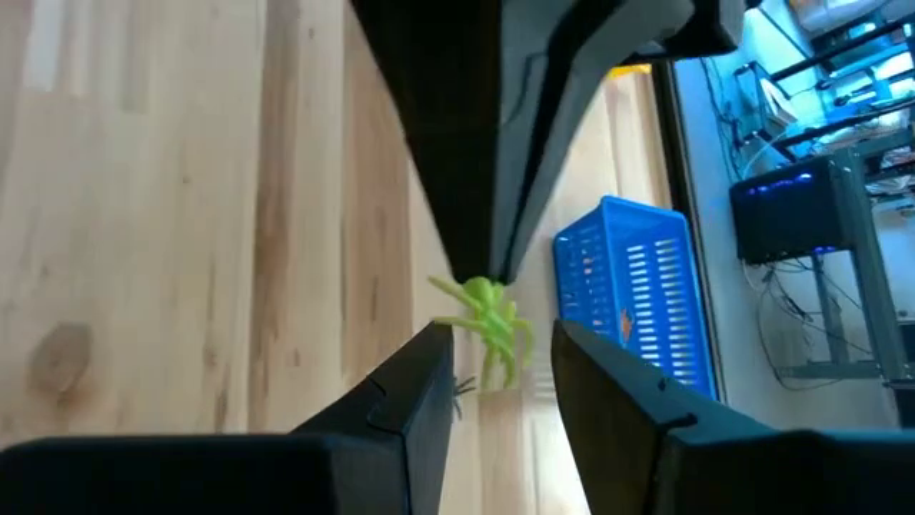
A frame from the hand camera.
Taken left-right from the claw, the green spider is located 0.4 cm to the left.
